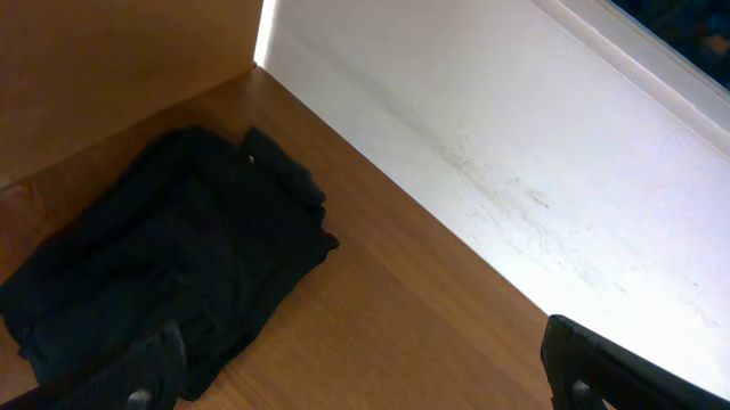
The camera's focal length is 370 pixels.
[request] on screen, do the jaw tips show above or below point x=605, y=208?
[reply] Below.
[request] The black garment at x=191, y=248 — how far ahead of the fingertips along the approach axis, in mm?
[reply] 285 mm.
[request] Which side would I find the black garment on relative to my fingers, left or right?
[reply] Left.
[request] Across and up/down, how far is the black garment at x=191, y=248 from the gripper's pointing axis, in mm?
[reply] Left: 199 mm / down: 157 mm.
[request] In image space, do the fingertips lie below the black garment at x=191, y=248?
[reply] Yes.
